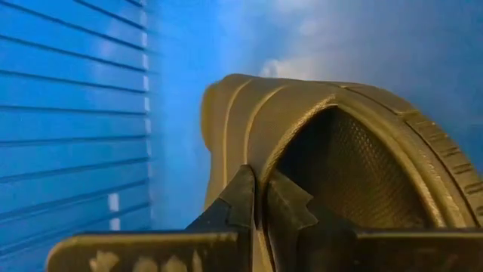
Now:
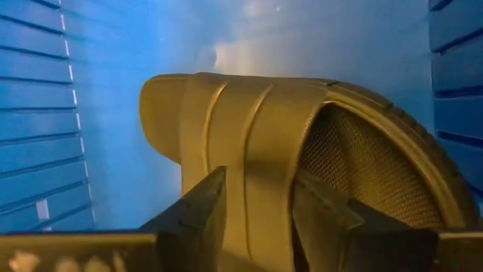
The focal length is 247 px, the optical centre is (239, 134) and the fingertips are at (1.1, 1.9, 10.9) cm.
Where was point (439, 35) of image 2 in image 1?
out of view
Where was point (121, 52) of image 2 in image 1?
[190, 65]
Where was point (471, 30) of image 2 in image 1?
out of view
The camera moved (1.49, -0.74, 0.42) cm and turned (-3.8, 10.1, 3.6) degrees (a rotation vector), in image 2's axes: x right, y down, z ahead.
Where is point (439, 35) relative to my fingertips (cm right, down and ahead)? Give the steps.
Same point in image 1: out of view, so can't triangulate
Depth by eye ~ 17.1 cm
Right of the camera ~ 14.1 cm
Down from the camera ~ -6.9 cm
Offset = (right, down, depth) - fingertips = (14.1, -6.9, 17.1) - (1.1, 1.9, 10.9) = (13.0, -8.8, 6.2) cm
Would closing now pinch that exact spot? no
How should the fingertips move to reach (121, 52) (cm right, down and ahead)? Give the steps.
Same point in image 1: (190, 65)
Lens distortion: small
With the camera's turn undone = (190, 65) rotated by (3.8, -10.1, -3.6) degrees = (136, 47)
Parallax in x = 136 - 121 = 15 px
Pixels from centre = 136 - 239 = -103 px
Depth = (focal length * move right - pixels from centre * move ahead) / parallax = (247 * 1.49 - (-103) * 0.42) / 15 = (368.03 - (-43.26)) / 15 = 411.29 / 15 = 27.4 cm
Right of the camera ~ -13.3 cm
Down from the camera ~ -9.2 cm
Offset = (right, down, depth) - fingertips = (-13.3, -9.2, 27.4) - (1.1, 1.9, 10.9) = (-14.4, -11.1, 16.5) cm
Would closing now pinch that exact spot? no
